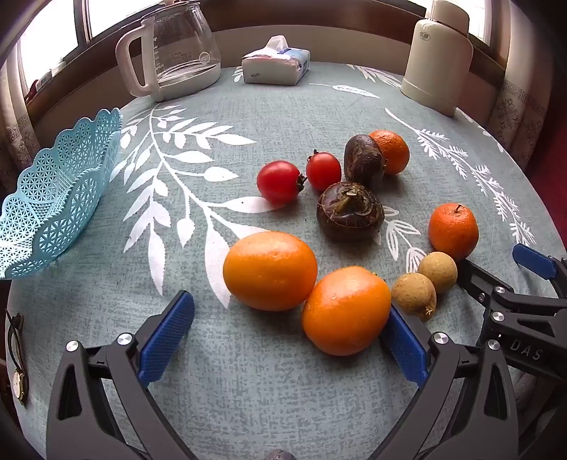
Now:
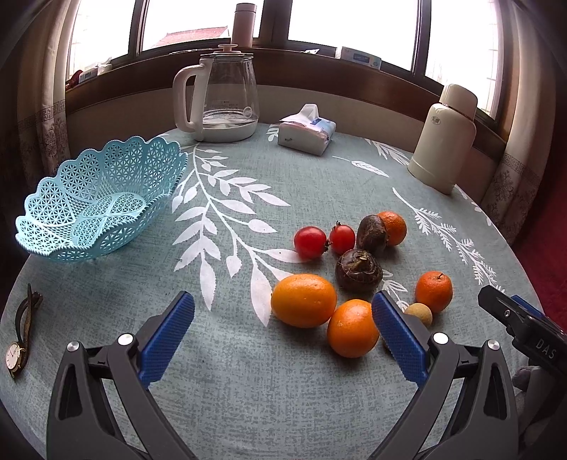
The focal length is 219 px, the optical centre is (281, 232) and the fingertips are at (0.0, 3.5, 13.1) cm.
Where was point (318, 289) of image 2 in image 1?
[279, 259]
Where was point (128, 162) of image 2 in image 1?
[80, 146]
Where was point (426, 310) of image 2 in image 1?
[449, 262]
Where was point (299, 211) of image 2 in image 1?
[267, 147]
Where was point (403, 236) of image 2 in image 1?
[405, 160]
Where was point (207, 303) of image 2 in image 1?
[157, 286]
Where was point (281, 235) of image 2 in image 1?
[244, 179]
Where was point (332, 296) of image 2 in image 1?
[307, 265]
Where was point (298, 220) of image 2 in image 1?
[267, 157]
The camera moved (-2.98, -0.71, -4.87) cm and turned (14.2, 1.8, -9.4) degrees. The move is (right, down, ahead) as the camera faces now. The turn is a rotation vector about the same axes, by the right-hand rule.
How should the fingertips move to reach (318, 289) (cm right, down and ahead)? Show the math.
In image 1: (279, 259)
Lens distortion: small
Corrected for the turn = (279, 259) rotated by (-14.2, -1.8, 9.4) degrees = (262, 316)
Shift in x = 262 − 318 = -56 px
Pixels from centre = 262 − 281 = -19 px
Depth = (focal length × move right − pixels from centre × move ahead) / shift = (219 × (-2.98) − (-19) × (-4.87)) / (-56) = (-652.62 − 92.53) / (-56) = -745.15 / (-56) = 13.3 cm
Right of the camera = (x − centre x) × depth / focal length = (318 − 281) × 13.3 / 219 = 2.2 cm
Down from the camera = (y − centre y) × depth / focal length = (289 − 232) × 13.3 / 219 = 3.5 cm
Offset = (right, down, depth) − fingertips = (2.2, 3.5, 13.3) − (0.0, 3.5, 13.1) = (2.2, 0.0, 0.2) cm
Between the fingers? maybe
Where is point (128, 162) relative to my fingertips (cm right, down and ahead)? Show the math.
In image 1: (80, 146)
Lens distortion: too large to triangulate
Depth by eye ≈ 23.4 cm
Right of the camera ≈ -20.9 cm
Down from the camera ≈ -9.6 cm
Offset = (right, down, depth) − fingertips = (-20.9, -9.6, 23.4) − (0.0, 3.5, 13.1) = (-20.9, -13.1, 10.3) cm
Between the fingers? no
